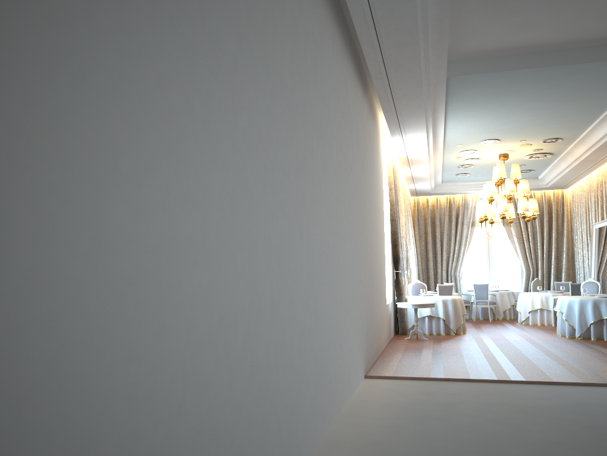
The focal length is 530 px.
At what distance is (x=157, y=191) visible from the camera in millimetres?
1956

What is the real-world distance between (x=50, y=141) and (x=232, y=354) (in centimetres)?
150

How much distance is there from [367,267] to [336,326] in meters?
2.57

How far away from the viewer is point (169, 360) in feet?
6.57

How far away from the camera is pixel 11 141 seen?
1287mm

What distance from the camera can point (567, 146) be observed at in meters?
12.4

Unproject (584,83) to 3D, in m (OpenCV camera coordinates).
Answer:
(4.43, -2.28, 8.31)

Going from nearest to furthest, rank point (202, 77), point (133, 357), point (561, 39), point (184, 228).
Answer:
point (133, 357) < point (184, 228) < point (202, 77) < point (561, 39)

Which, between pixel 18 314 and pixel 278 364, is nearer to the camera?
pixel 18 314

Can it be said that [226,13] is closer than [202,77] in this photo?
No

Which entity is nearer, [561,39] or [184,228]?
[184,228]

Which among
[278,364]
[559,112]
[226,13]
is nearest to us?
[226,13]

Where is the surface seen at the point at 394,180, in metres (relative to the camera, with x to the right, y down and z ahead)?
(2.07, -1.09, 11.98)

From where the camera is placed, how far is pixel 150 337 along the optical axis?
6.15 feet

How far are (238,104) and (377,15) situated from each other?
332cm

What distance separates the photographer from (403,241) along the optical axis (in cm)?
1421

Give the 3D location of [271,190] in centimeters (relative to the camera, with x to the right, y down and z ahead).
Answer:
(-20, -24, 332)

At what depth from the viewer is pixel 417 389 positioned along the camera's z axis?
638 centimetres

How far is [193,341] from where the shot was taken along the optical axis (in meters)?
2.20

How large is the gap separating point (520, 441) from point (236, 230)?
10.4 feet

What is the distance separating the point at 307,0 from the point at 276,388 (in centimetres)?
320

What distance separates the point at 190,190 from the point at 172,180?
0.16 metres

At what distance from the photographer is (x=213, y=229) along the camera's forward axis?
2.44 meters
